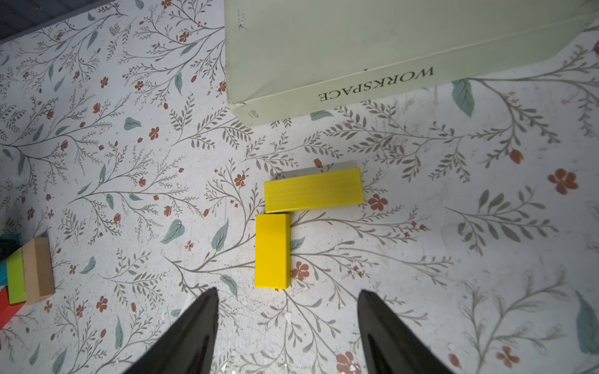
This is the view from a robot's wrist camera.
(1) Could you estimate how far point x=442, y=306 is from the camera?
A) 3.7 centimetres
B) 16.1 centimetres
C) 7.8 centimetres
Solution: B) 16.1 centimetres
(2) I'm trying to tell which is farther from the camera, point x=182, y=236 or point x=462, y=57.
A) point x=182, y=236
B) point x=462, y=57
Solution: A) point x=182, y=236
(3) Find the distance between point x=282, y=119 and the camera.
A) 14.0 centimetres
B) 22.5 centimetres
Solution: B) 22.5 centimetres
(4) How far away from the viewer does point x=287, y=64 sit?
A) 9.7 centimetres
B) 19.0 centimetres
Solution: B) 19.0 centimetres
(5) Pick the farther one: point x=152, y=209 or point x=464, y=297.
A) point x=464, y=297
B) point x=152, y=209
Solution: B) point x=152, y=209
